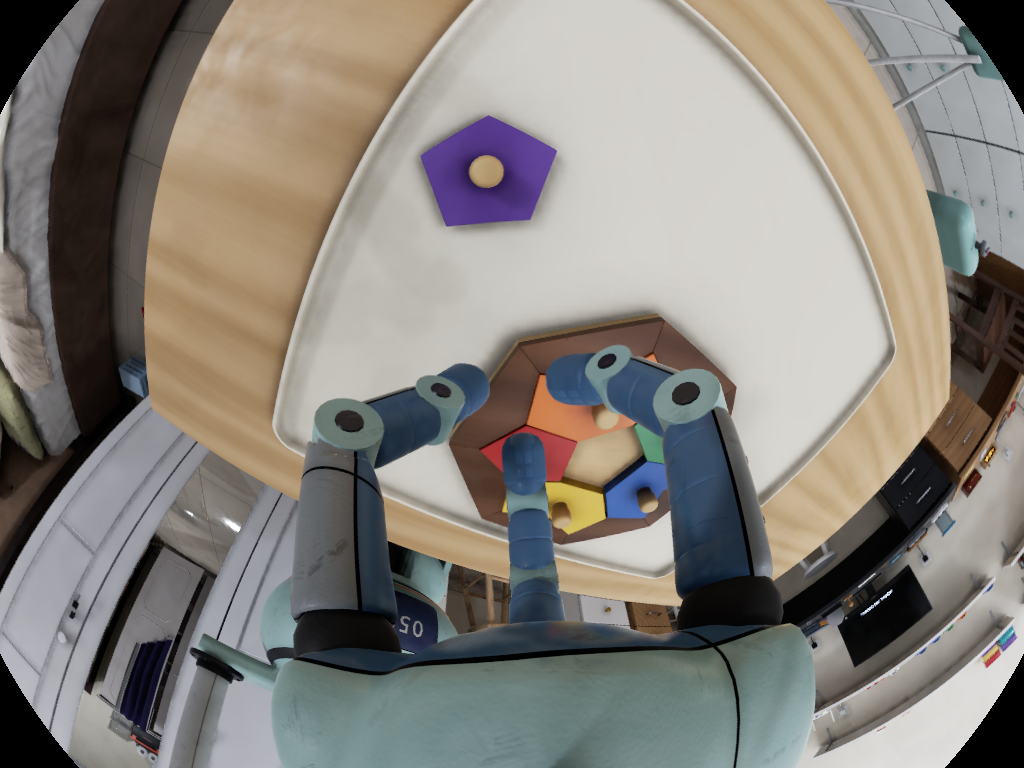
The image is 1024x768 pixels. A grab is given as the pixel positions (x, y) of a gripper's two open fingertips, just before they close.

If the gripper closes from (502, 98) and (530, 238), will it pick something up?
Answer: Yes

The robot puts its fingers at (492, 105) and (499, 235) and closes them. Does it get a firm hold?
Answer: Yes

